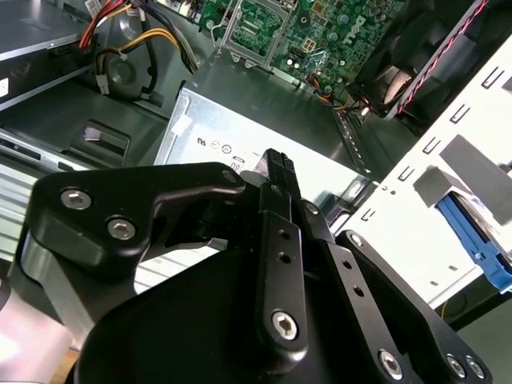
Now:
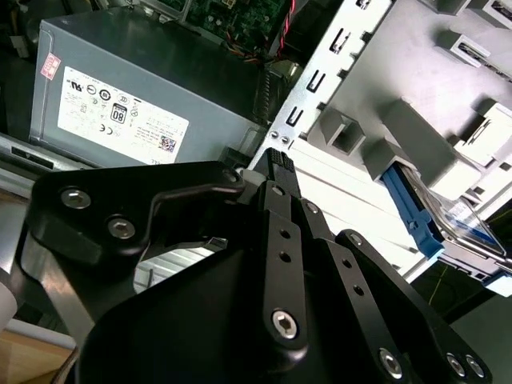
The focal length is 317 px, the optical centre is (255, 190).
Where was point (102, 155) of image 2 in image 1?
hidden
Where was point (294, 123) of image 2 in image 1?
[404, 179]
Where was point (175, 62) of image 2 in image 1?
[280, 114]
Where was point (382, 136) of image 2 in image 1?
[434, 165]
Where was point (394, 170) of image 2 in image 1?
[451, 200]
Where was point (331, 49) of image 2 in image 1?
[451, 120]
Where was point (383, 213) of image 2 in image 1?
[428, 234]
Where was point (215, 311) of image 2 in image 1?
on the gripper
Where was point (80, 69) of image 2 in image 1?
[207, 127]
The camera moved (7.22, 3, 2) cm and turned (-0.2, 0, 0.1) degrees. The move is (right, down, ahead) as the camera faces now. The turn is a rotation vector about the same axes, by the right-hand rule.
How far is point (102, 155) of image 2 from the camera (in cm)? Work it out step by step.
In image 1: hidden, so can't triangulate
Estimated depth ≈ 21.4 cm
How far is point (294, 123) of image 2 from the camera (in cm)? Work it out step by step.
In image 1: (404, 179)
Lens distortion: small
Without the rotation = (404, 179) rotated by (0.2, 0, -0.1) degrees = (404, 178)
Disparity in x = 404 - 294 = 110 px
Pixels from centre = 404 - 255 = 149 px
Depth = (focal length · move right - pixels from centre · move ahead) / disparity = (317 · 7.22 - 149 · 2) / 110 = (2288.74 - 298) / 110 = 1990.74 / 110 = 18.1 cm
